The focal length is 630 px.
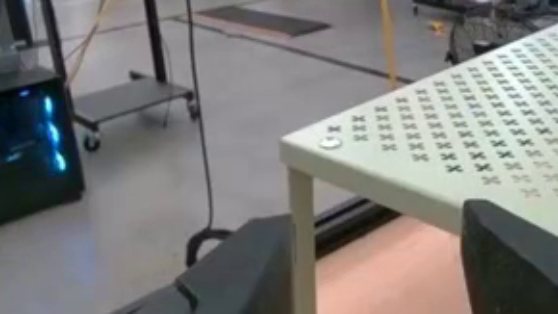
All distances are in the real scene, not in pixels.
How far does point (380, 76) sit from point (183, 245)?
1474 mm

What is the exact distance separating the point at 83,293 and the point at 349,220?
55.31 inches

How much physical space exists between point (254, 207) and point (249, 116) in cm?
72.9

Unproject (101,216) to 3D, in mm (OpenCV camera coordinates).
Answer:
(-569, 189, 2060)

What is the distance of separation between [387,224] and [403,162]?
0.773ft

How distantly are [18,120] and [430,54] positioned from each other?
198.0 centimetres

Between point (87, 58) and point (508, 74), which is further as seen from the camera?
point (87, 58)

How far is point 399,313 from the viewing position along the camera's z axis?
0.375 meters

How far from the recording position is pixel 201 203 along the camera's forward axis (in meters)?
2.074

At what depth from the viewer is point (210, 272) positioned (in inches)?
3.15

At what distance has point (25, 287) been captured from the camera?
1.747 m

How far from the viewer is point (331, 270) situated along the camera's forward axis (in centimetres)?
42.8

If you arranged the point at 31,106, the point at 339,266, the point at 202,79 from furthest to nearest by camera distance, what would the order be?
the point at 202,79 → the point at 31,106 → the point at 339,266

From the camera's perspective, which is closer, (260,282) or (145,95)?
(260,282)

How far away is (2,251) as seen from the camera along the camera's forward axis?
1927mm

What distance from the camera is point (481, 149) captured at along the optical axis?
0.241 metres

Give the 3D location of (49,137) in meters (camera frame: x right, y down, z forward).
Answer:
(-0.758, -0.067, 2.109)

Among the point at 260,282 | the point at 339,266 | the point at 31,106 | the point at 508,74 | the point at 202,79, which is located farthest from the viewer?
the point at 202,79

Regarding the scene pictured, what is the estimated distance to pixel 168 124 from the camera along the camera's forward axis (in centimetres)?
271.5

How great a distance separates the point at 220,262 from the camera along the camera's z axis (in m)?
0.083

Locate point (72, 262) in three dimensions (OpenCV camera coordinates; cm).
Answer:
(-58.7, 29.9, 183.9)

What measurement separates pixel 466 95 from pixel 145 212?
6.015 ft

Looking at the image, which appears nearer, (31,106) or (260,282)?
(260,282)
